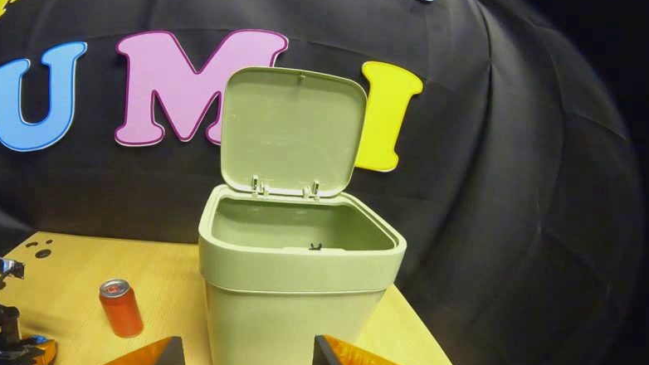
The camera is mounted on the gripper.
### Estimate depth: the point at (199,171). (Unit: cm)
54.8

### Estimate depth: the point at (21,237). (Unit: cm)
41.5

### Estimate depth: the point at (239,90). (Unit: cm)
31.2

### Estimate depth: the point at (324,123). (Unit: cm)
36.2

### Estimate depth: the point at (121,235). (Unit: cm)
57.8

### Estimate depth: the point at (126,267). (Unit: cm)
49.3

